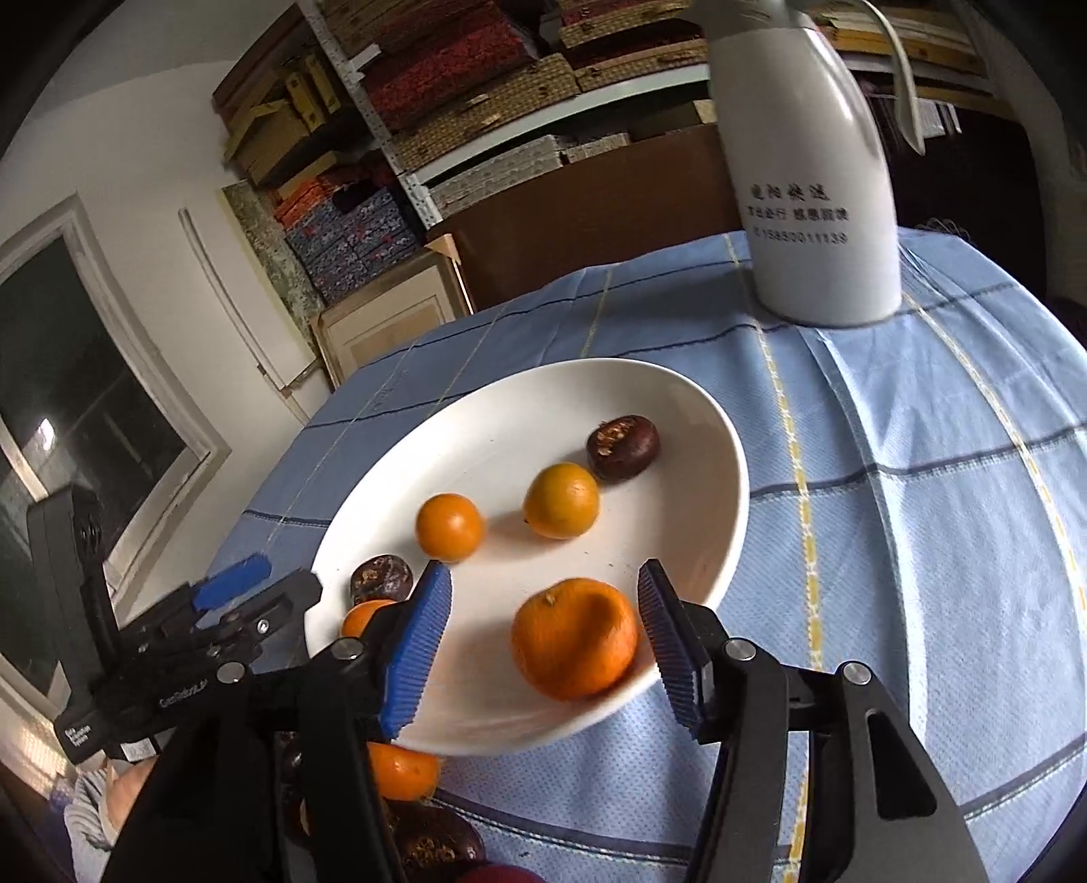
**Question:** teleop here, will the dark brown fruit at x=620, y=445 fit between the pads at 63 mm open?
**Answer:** Yes

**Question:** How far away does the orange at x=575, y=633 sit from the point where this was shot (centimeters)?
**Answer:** Roughly 12.8 cm from the viewpoint.

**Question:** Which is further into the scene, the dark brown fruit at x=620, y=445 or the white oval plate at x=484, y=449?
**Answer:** I think the white oval plate.

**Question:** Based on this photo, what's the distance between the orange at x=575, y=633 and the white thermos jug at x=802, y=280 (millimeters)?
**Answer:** Looks like 294 mm.

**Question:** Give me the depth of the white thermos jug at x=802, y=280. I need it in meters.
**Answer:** Its depth is about 0.252 m.

